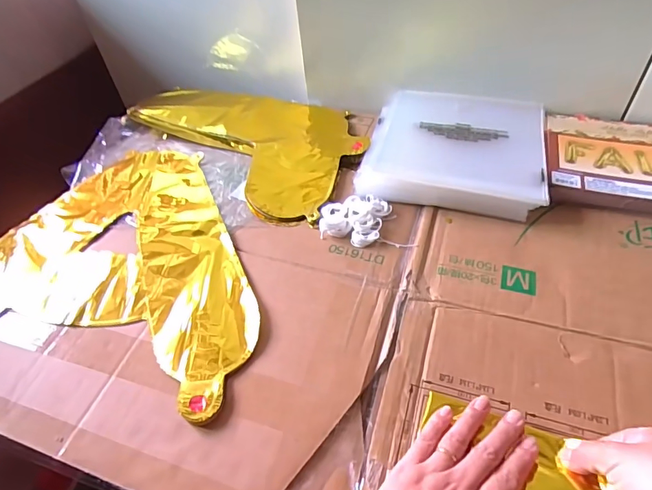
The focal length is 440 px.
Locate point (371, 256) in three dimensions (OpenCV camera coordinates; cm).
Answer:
(5.2, 1.3, 49.7)

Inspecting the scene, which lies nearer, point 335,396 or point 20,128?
point 335,396

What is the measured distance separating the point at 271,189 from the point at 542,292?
342 millimetres

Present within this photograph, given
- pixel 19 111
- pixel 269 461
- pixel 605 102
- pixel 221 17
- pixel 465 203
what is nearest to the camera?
pixel 269 461

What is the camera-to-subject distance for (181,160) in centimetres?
64.5

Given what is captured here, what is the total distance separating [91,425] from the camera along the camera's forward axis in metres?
0.392

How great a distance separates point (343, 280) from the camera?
47.4cm

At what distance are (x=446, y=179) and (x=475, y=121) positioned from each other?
145 mm

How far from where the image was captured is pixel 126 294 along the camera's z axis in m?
0.485

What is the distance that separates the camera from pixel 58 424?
38.8 centimetres

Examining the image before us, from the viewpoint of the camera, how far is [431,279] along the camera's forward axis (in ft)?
1.529

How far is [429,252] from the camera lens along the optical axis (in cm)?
49.3

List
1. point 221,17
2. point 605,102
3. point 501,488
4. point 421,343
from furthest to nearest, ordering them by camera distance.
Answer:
point 221,17, point 605,102, point 421,343, point 501,488

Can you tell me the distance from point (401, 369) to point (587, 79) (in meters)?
0.563

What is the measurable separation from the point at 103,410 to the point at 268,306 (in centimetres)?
17.6

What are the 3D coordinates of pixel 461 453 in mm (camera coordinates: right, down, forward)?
(102, 157, 330)

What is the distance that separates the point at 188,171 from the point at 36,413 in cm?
35.2

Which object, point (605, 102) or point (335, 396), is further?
point (605, 102)

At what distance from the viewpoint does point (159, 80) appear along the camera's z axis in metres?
1.036

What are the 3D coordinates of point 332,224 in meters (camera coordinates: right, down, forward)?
(0.008, -0.025, 0.517)

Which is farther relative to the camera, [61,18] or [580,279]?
[61,18]

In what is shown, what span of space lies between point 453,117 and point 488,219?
18.8cm

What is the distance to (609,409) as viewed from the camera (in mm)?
365
